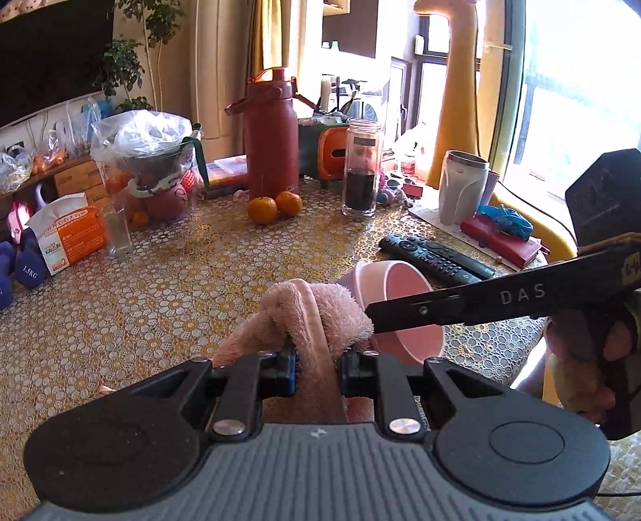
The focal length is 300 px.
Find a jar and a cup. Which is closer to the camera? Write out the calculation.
Jar: pixel (363, 147), depth ≈ 46.6 cm
Cup: pixel (112, 217), depth ≈ 38.0 cm
Depths: 38.0 < 46.6
Closer to the camera: cup
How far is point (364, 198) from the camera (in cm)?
52.4
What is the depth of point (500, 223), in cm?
48.1
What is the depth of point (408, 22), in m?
1.94
